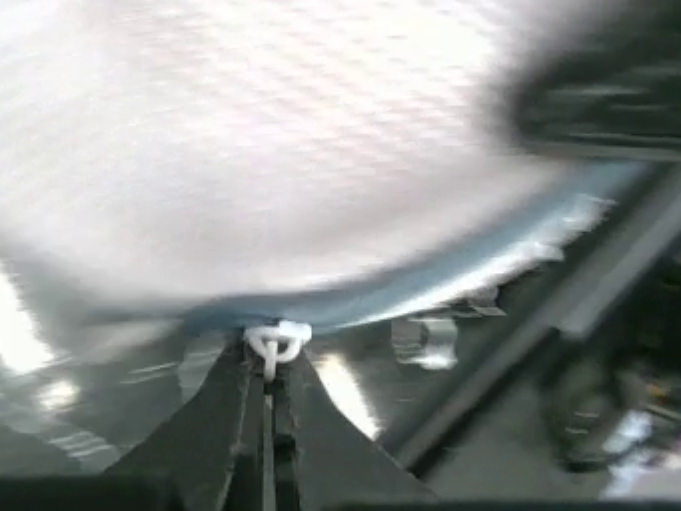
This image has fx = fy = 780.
Let me know the depth of point 502,382.
A: 787 millimeters
B: 1607 millimeters
C: 386 millimeters
C

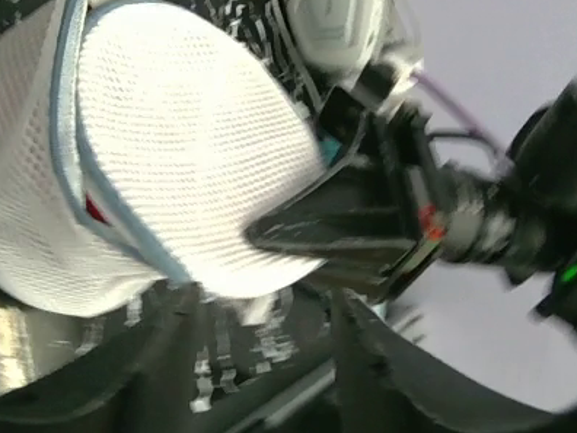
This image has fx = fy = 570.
Let me know the depth of point 525,56.
A: 697 millimeters
B: 417 millimeters
C: 249 millimeters
A

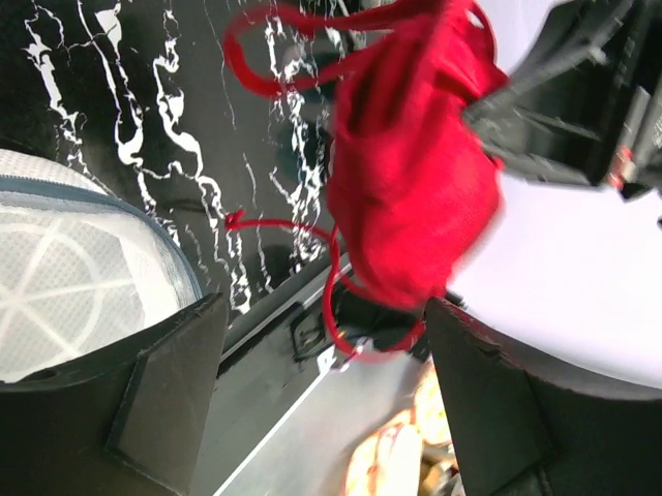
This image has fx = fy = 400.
Let me know the depth of point 528,31.
A: 1189 millimeters
B: 543 millimeters
B

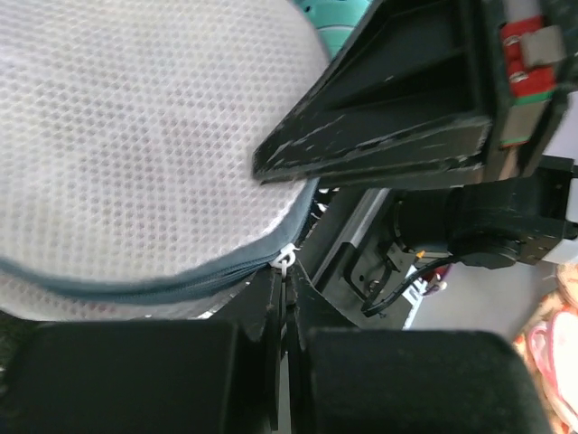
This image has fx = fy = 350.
Let me know the depth of point 163,142.
A: 71 millimeters
B: 121 millimeters
C: 207 millimeters
D: 353 millimeters
B

